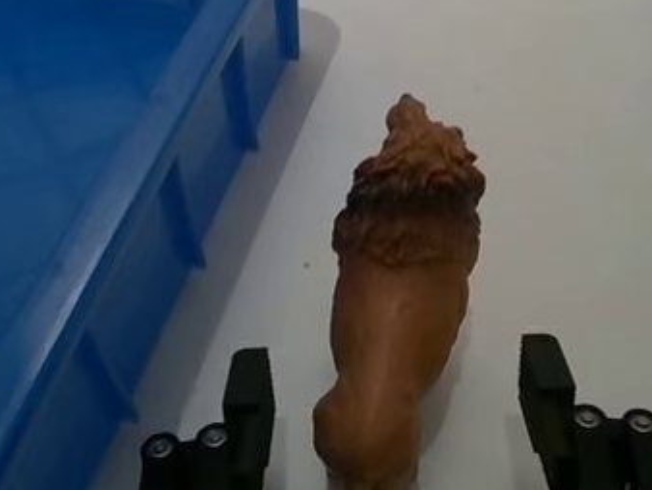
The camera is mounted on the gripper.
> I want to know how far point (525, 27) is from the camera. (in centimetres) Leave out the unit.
29.4
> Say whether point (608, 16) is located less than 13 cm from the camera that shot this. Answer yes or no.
no
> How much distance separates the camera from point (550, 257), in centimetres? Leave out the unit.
23.3
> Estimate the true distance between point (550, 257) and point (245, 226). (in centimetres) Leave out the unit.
9.5
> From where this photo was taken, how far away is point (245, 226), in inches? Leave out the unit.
9.4
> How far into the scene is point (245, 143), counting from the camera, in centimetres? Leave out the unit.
24.9
